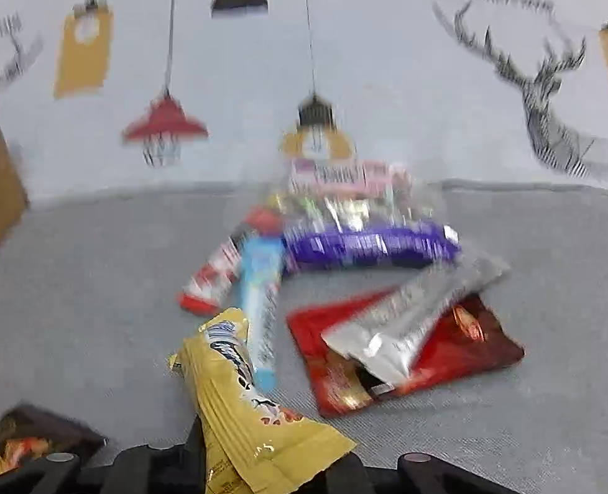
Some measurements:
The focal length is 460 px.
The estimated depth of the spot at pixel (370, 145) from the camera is 15.7 in.
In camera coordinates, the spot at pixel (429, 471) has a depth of 3.2 in.
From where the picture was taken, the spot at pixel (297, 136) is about 15.8 in away.
